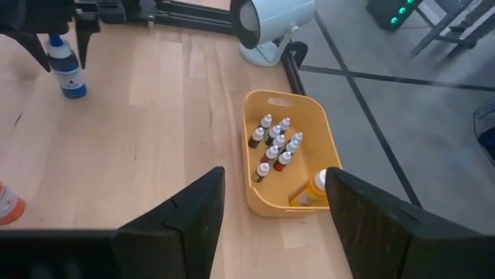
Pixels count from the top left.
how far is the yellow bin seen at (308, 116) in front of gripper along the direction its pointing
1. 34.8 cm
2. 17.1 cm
1. 34.8 cm
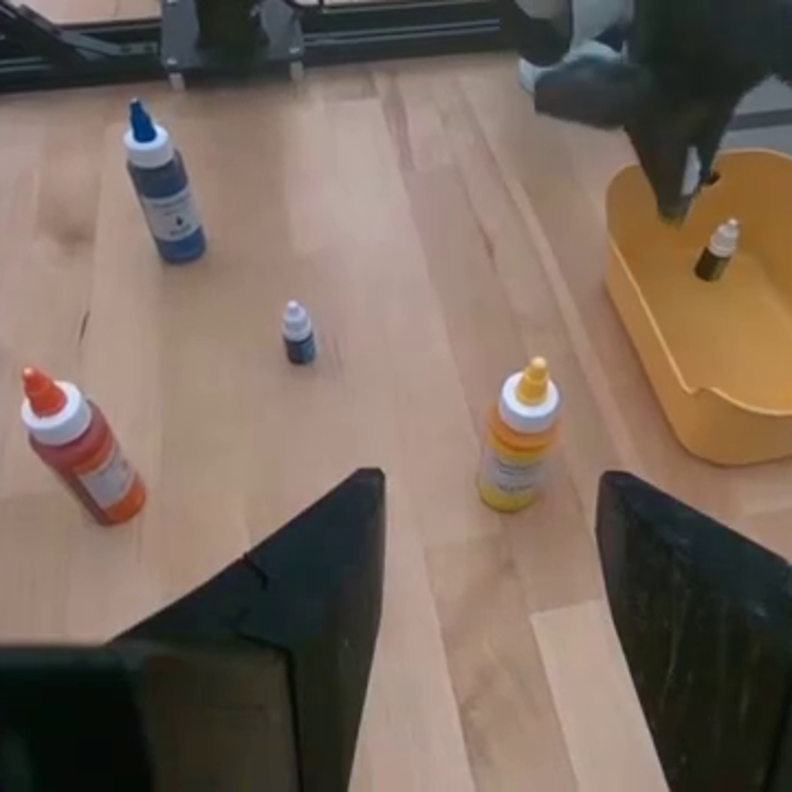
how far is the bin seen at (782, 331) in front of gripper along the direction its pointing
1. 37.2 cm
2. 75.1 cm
1. 37.2 cm
